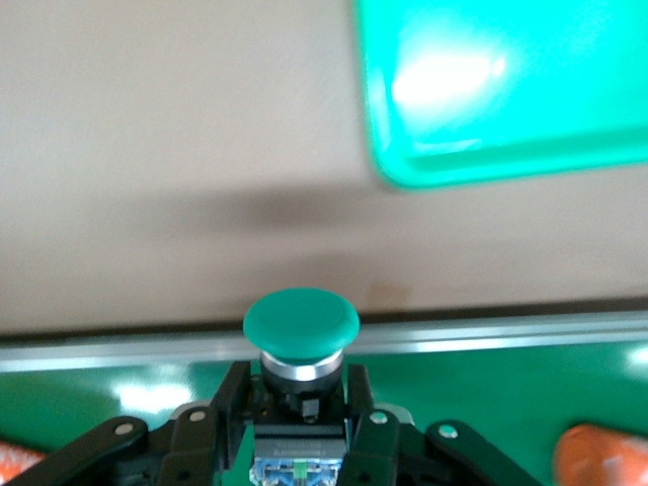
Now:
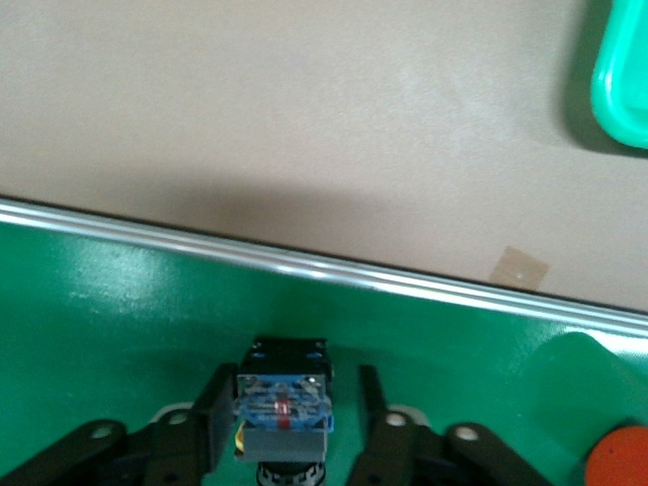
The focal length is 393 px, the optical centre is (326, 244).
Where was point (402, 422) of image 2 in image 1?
on the gripper
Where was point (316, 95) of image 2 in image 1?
[185, 202]
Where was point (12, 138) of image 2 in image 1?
out of view
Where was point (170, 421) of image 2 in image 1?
on the gripper
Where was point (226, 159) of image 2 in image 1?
[136, 265]
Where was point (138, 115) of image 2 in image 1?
[65, 250]
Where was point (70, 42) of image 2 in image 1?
[2, 211]
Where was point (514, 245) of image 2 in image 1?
[378, 275]
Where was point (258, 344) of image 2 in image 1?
moved
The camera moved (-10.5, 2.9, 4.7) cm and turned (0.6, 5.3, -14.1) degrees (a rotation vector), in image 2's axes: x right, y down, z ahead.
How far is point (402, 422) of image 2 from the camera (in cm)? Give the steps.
In image 1: it moves with the camera, so can't triangulate
Depth by eye ≈ 11.3 cm
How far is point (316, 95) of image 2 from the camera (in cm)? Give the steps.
In image 1: (185, 202)
Lens distortion: small
With the camera's turn undone = (185, 202) rotated by (-0.6, -5.3, 14.1) degrees = (158, 166)
Parallax in x = 158 - 316 = -158 px
Pixels from centre = 158 - 326 = -168 px
Depth = (focal length · move right - pixels from centre · move ahead) / parallax = (393 · (-10.5) - (-168) · 4.7) / (-158) = (-4126.5 - (-789.6)) / (-158) = -3336.9 / (-158) = 21.1 cm
